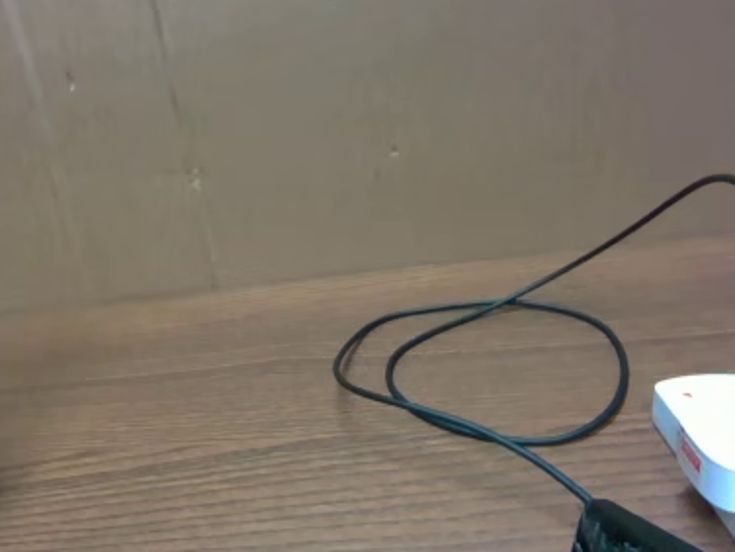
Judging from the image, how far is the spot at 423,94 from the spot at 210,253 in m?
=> ~0.250m
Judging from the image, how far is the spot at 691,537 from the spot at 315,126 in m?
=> ~0.414m
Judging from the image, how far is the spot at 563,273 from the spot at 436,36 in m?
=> ~0.226m
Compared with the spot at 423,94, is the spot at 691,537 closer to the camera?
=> yes
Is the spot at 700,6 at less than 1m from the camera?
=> yes
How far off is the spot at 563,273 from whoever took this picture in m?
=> ~0.573m
